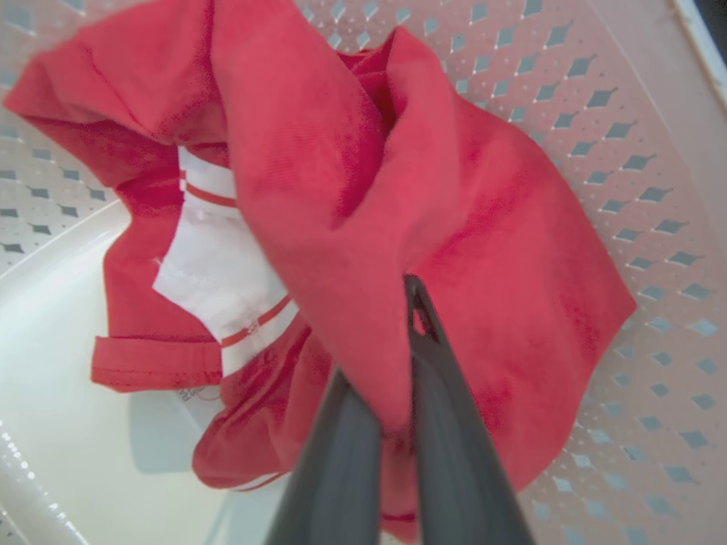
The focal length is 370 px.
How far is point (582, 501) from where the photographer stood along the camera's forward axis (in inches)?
4.83

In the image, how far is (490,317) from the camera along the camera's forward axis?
0.109 m

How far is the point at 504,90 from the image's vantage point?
0.124 metres

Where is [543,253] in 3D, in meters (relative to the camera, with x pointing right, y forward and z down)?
(0.059, 0.116, -0.006)

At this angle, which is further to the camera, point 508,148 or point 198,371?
point 198,371

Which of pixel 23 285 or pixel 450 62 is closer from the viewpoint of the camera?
pixel 450 62

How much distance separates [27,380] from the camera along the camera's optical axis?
0.569 feet

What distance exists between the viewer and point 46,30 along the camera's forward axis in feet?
0.314

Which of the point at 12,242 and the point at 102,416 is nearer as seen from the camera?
the point at 12,242

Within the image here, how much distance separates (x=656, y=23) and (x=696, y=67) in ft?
0.049

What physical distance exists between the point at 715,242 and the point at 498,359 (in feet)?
0.233

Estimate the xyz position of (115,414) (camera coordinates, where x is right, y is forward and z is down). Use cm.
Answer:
(-11.2, 17.9, 6.4)

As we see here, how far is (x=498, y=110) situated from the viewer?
131mm

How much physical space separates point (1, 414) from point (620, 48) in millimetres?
268

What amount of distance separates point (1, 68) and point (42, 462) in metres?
0.162

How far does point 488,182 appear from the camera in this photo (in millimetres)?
116

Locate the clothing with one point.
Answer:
(345,188)

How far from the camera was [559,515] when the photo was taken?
125 millimetres
